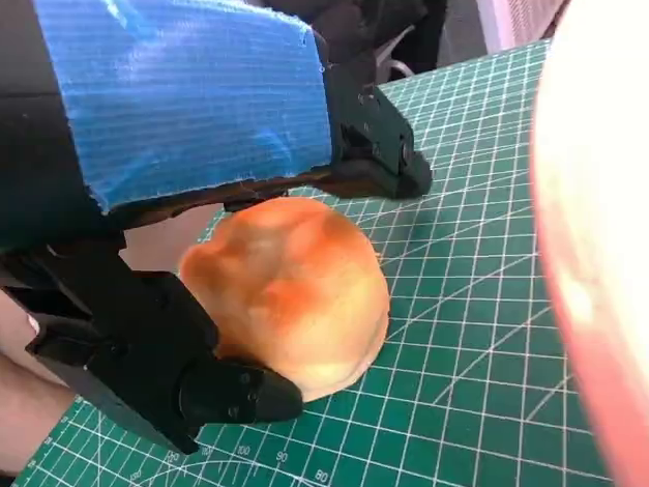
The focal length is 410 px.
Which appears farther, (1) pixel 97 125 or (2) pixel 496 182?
(2) pixel 496 182

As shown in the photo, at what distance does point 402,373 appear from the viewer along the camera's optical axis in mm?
131

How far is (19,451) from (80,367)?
75.7cm

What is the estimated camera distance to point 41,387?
642 millimetres

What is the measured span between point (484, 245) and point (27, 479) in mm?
213

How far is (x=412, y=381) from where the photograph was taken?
127 millimetres

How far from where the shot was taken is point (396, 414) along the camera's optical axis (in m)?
0.12

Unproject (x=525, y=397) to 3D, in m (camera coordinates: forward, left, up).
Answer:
(0.110, -0.055, -0.042)

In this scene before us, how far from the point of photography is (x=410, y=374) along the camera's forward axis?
129 millimetres

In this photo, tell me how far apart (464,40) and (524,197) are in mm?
1214

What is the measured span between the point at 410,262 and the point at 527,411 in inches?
2.77

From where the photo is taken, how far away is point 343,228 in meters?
0.12

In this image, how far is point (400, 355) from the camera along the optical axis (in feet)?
0.45

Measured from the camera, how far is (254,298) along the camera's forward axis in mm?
105

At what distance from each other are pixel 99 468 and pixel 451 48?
1339 mm

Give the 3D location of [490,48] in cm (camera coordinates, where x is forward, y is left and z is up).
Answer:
(114.2, -46.6, 54.9)

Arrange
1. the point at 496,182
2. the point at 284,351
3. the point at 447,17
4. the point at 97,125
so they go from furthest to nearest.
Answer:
the point at 447,17, the point at 496,182, the point at 284,351, the point at 97,125

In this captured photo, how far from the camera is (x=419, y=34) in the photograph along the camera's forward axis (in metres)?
1.16

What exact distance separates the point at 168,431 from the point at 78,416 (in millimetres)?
138

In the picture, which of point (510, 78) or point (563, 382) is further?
point (510, 78)

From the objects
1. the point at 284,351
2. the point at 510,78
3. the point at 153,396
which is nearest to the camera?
the point at 153,396

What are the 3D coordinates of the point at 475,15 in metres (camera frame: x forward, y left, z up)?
(1.111, -0.414, 0.625)

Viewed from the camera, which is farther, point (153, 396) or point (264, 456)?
point (264, 456)
